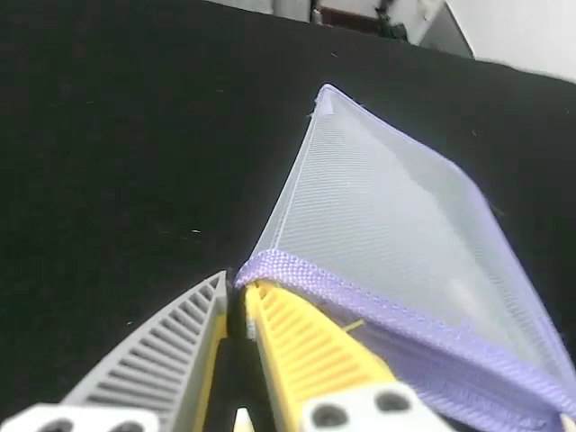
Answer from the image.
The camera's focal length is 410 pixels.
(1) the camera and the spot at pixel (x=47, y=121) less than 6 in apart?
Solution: No
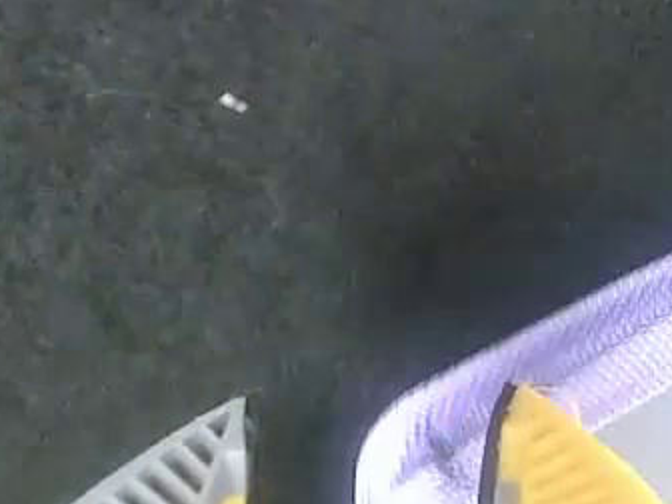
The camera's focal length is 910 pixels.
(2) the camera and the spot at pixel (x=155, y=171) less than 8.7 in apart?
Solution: Yes
